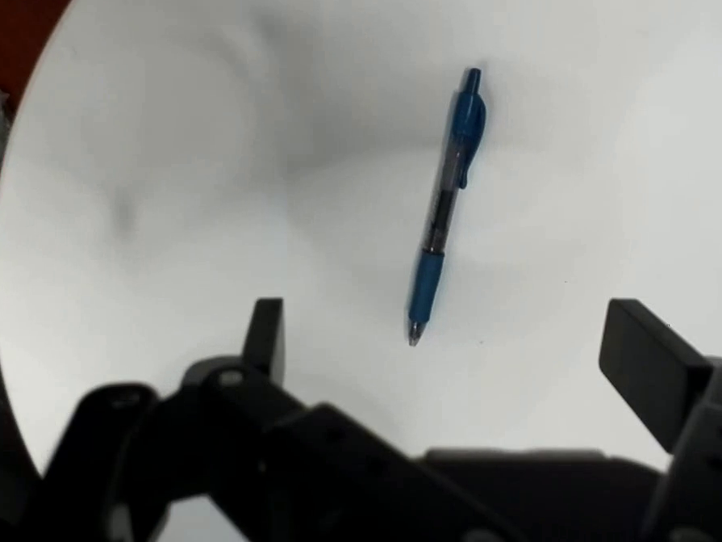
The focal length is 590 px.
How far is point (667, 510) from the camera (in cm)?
7.3
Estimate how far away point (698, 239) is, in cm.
27.7
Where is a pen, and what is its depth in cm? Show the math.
Pixel: (443, 208)
Opposite edges: (418, 340), (478, 68)
Apparent span = √((478 - 418)² + (340 - 68)²) = 279 px
Actual span ≈ 13.0 cm
Depth = focal length · actual span / apparent span = 590 · 13.0 / 279 = 27.5 cm
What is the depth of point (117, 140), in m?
0.279
